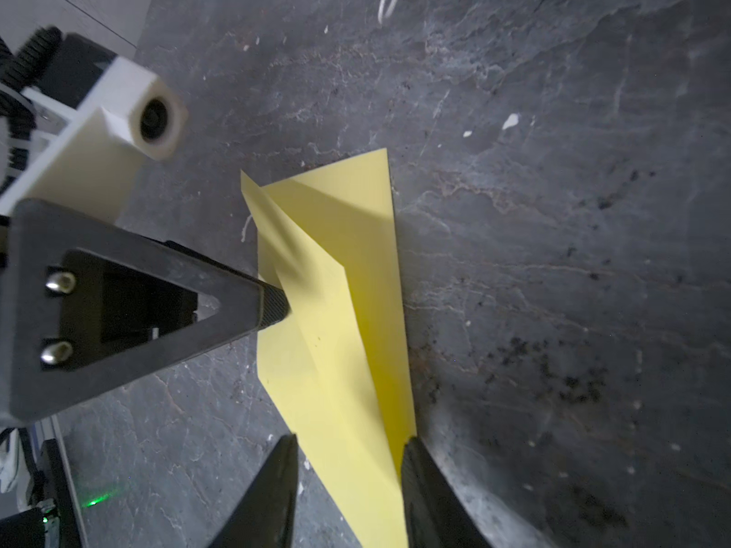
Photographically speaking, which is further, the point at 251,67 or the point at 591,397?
the point at 251,67

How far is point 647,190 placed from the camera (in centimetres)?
10.0

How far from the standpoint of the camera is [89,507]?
0.920 ft

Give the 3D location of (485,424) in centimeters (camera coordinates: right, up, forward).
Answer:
(4.3, -5.1, 11.4)

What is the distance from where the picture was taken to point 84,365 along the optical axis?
10.4 centimetres

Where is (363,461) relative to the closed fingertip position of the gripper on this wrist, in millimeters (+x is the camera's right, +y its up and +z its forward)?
(5, -28, 43)

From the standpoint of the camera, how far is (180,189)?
26.3 centimetres

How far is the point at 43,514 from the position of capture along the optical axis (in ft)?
0.948

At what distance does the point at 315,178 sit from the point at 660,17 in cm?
14.5

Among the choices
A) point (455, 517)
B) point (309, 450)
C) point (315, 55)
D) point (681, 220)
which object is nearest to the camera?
point (455, 517)

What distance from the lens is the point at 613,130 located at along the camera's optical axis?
106 millimetres

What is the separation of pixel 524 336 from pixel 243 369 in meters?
0.157

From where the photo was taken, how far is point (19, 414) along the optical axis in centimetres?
8.8

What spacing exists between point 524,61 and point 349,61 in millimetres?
94

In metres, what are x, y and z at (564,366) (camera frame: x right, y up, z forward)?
(0.065, -0.028, 0.105)

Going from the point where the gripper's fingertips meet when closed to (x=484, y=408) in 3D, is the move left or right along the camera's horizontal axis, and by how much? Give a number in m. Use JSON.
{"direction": "right", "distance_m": 0.049}

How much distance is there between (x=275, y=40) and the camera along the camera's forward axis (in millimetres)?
215

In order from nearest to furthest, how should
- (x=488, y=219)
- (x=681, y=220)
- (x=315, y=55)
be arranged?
(x=681, y=220)
(x=488, y=219)
(x=315, y=55)

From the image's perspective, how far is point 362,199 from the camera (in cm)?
15.5

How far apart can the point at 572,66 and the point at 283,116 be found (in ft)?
0.512

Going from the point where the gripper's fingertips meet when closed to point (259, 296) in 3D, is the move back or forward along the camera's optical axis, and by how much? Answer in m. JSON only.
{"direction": "forward", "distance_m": 0.021}

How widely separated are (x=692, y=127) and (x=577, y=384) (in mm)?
79

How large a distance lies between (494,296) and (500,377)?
28mm

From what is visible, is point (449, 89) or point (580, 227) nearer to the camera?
point (580, 227)

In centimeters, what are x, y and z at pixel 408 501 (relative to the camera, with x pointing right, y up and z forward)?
(1.2, -6.0, 8.8)

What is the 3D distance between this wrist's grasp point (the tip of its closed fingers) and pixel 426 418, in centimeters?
4.4
